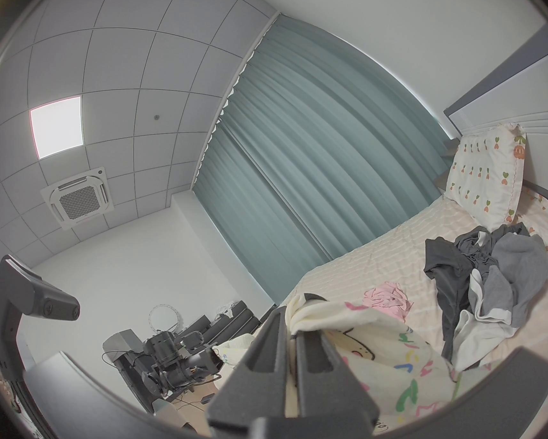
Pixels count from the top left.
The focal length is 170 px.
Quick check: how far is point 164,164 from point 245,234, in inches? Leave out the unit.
68.5

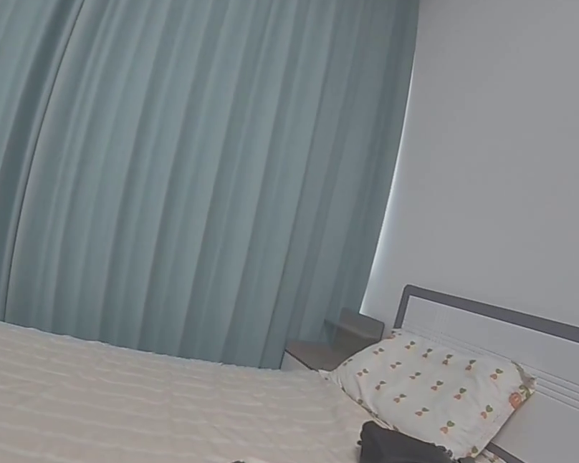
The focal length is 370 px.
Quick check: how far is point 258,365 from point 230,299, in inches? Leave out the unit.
14.7

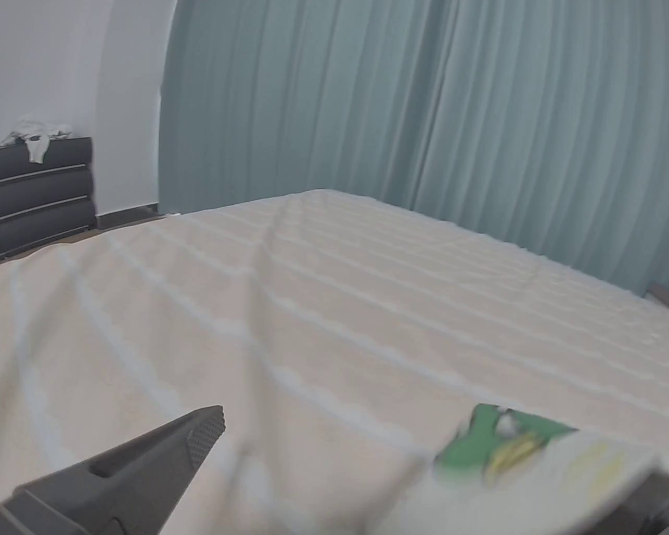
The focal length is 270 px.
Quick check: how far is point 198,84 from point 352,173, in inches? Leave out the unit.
42.9

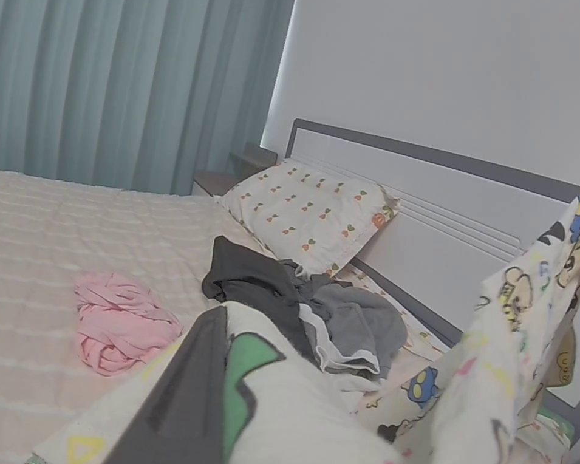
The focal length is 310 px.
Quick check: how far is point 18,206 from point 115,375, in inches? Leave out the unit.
27.6

